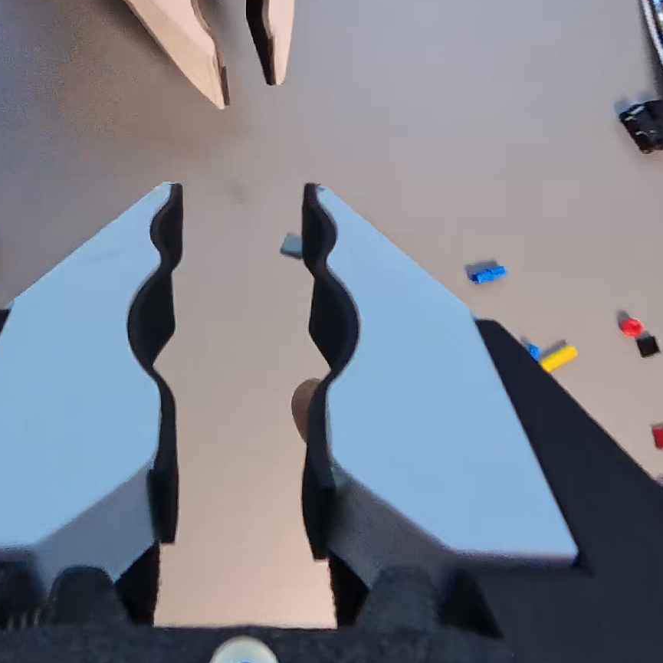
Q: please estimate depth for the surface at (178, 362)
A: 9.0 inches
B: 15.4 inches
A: A: 9.0 inches
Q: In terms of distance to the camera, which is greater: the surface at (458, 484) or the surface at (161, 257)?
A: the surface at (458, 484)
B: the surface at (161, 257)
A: B: the surface at (161, 257)
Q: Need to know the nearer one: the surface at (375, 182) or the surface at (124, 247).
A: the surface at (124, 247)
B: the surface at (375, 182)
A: A: the surface at (124, 247)
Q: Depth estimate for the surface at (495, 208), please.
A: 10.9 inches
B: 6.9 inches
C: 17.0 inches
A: A: 10.9 inches
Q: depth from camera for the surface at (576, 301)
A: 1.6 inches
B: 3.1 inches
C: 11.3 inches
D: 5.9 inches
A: C: 11.3 inches
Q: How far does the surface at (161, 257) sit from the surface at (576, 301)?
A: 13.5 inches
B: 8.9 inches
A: B: 8.9 inches
